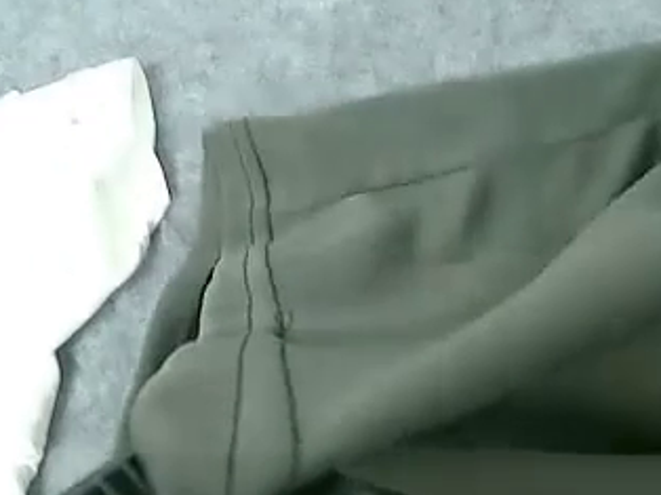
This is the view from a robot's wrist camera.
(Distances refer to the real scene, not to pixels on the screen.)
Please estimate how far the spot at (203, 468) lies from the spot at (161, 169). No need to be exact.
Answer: 10in.
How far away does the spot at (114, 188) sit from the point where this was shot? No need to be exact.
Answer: 14in.
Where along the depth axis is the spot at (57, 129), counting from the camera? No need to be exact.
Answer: 14in.
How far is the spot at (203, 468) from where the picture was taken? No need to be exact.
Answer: 5in.
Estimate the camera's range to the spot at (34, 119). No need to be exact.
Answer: 14in.
